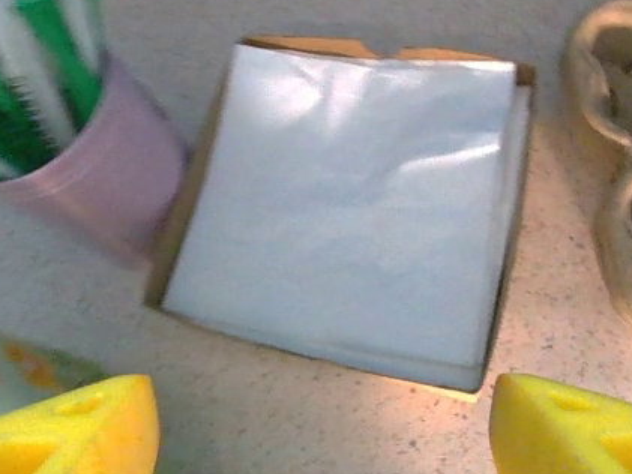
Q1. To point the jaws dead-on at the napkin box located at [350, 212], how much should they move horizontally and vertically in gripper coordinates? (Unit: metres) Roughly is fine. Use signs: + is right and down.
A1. 0.02, 0.12

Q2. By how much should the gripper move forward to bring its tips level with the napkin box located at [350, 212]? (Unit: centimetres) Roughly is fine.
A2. 27

